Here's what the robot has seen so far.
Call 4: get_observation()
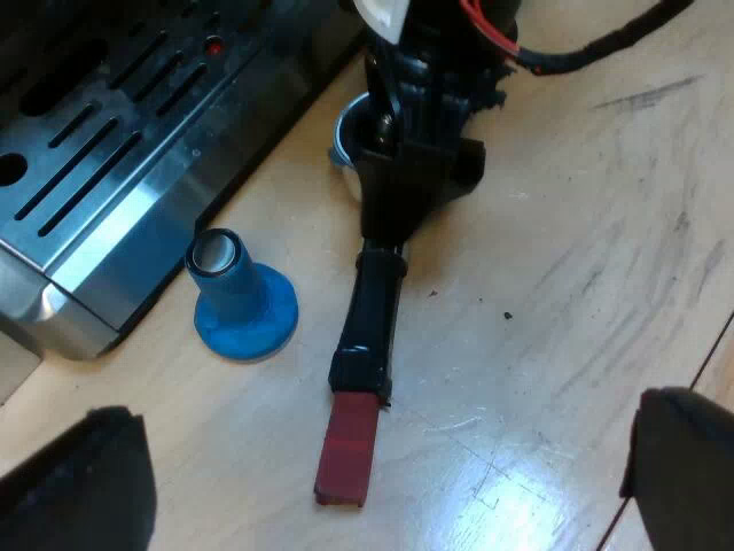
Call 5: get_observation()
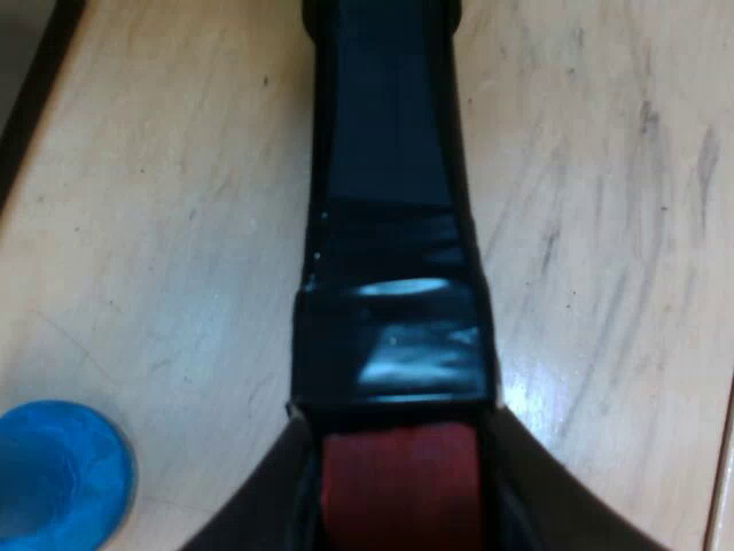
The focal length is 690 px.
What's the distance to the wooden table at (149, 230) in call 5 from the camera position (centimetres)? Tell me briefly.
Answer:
23.8cm or so.
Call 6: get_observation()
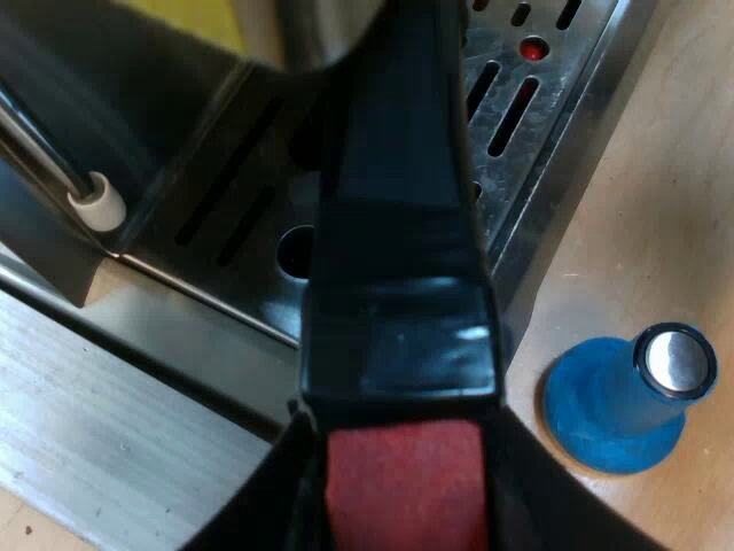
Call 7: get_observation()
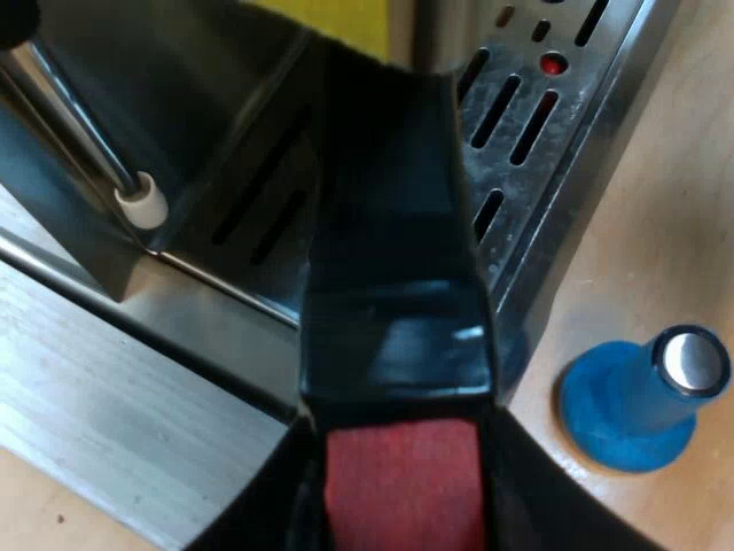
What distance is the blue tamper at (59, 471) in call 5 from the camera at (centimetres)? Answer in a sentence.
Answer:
It's roughly 19.4cm from the lens.
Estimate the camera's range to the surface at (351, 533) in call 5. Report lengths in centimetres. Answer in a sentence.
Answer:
The surface at (351, 533) in call 5 sits about 8.9cm away.
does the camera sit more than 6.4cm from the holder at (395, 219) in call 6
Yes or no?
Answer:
Yes
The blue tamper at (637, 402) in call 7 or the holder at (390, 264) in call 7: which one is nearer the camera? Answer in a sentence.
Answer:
Pretty sure it's the holder.
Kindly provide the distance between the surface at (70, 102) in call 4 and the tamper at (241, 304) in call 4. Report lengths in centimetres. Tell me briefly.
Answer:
Just about 13.6cm.
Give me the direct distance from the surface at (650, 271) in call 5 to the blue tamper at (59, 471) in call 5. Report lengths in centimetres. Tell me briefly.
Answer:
Just about 18.8cm.
